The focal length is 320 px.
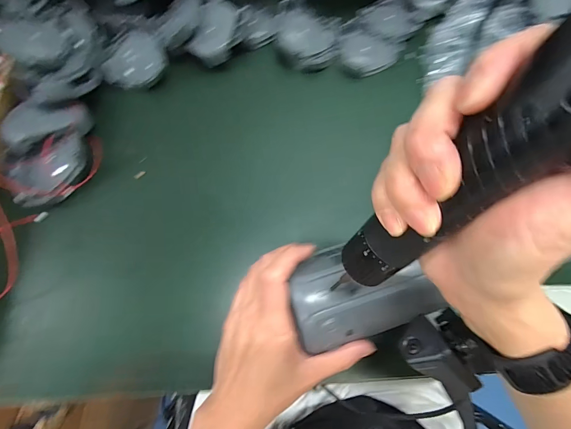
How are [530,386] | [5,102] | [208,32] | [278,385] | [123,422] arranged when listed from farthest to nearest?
[123,422], [208,32], [5,102], [278,385], [530,386]

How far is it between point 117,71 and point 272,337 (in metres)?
0.37

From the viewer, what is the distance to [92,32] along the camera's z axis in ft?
1.33

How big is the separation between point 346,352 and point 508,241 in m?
0.18

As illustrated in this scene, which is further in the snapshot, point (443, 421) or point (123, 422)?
point (123, 422)

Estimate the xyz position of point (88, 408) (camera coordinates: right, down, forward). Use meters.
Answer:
(-0.340, 0.335, 0.550)

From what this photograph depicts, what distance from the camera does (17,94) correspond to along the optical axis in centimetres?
35.4

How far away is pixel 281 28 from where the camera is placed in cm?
41.9

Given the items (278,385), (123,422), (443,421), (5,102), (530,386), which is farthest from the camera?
(123,422)

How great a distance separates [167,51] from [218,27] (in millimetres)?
70

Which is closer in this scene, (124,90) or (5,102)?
(5,102)

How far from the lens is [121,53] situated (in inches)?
15.77

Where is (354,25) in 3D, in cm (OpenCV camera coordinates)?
(9.4, -25.7, 43.4)

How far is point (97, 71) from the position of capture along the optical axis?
38.4 cm

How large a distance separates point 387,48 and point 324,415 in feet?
1.53

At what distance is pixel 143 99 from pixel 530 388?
1.536ft

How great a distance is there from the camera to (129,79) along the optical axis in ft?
1.33

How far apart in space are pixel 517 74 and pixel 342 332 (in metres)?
0.21

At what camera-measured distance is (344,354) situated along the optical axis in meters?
0.27

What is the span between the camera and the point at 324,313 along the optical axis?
0.808ft

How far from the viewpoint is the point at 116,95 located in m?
0.40

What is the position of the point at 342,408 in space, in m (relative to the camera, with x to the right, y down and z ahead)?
(0.067, 0.227, 0.374)

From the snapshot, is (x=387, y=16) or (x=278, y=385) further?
(x=387, y=16)
